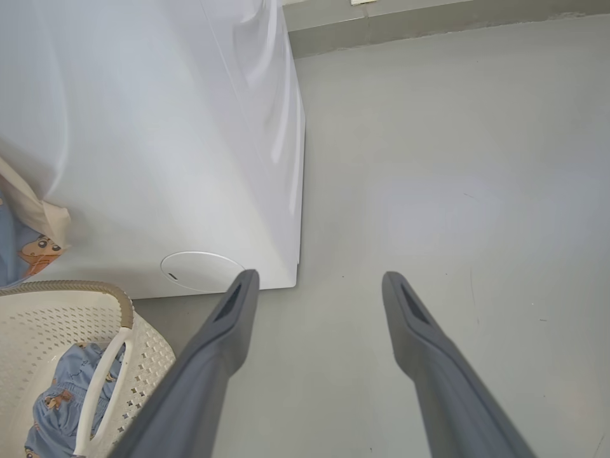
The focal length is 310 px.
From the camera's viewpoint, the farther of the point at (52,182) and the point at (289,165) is the point at (289,165).
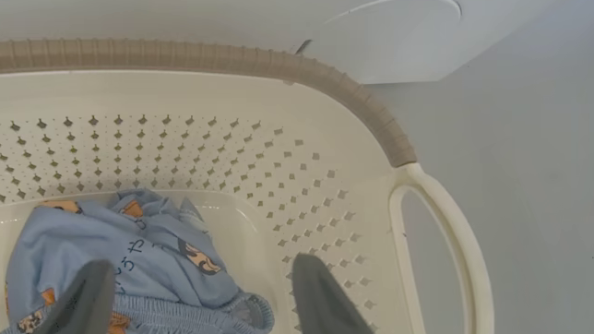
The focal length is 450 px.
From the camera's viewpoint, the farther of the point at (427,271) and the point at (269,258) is the point at (427,271).
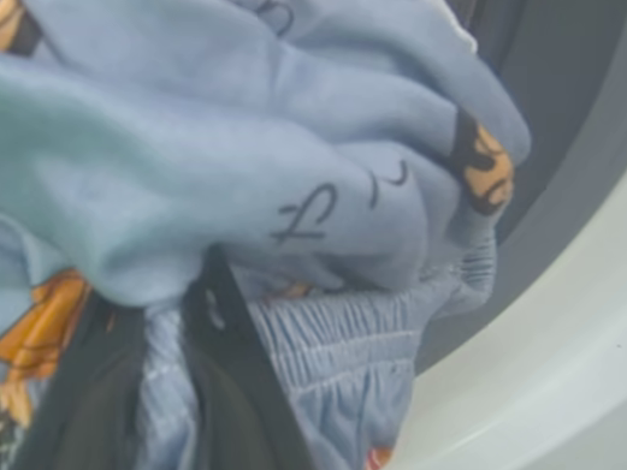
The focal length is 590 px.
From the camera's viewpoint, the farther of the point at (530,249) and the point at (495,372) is the point at (495,372).
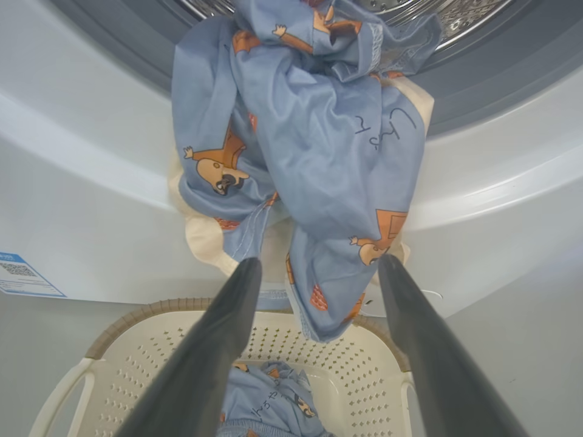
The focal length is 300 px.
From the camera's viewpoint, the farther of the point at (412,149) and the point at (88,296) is the point at (88,296).
